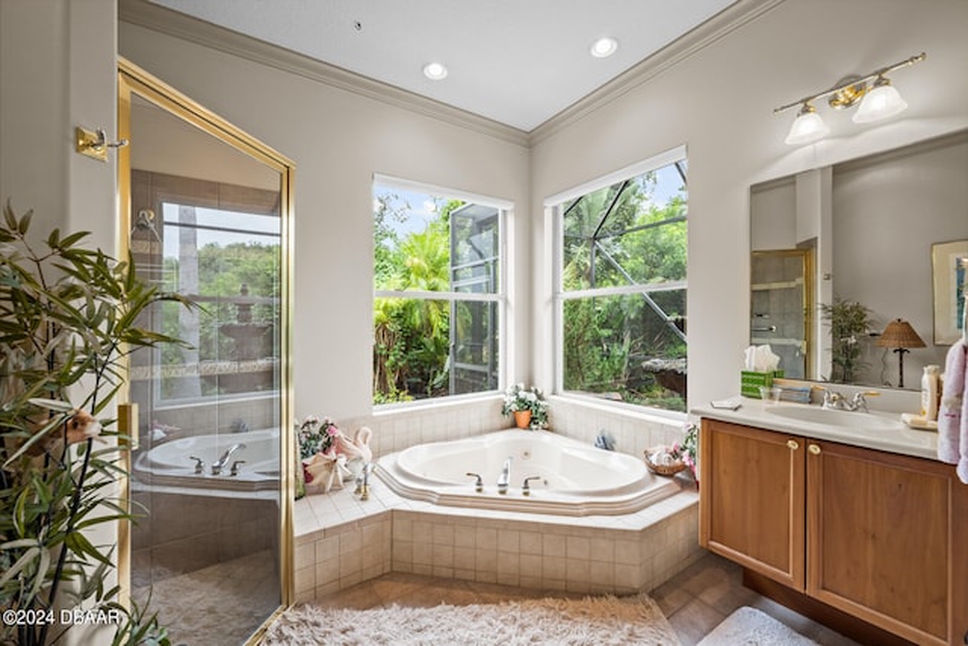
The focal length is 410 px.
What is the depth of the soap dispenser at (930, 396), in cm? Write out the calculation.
Edges: (931, 364), (929, 420)
Physical size ≈ 20.7 cm
Apparent size = √((931 - 929)² + (420 - 364)²) = 56 px
Depth = focal length × physical size / apparent size = 410 × 20.7 / 56 = 151.6 cm
